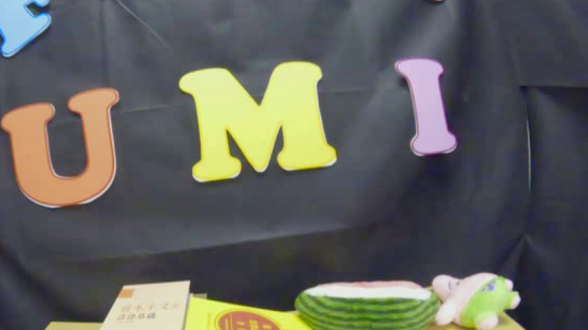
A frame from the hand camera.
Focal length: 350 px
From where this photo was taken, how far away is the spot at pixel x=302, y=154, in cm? 85.9 centimetres
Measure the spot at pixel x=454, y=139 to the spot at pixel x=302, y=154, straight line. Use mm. 466 millimetres
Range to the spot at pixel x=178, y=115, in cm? 79.4 centimetres
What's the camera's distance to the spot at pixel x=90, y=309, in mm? 756 millimetres
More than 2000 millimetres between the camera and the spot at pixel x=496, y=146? no
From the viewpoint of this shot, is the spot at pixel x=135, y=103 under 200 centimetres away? yes
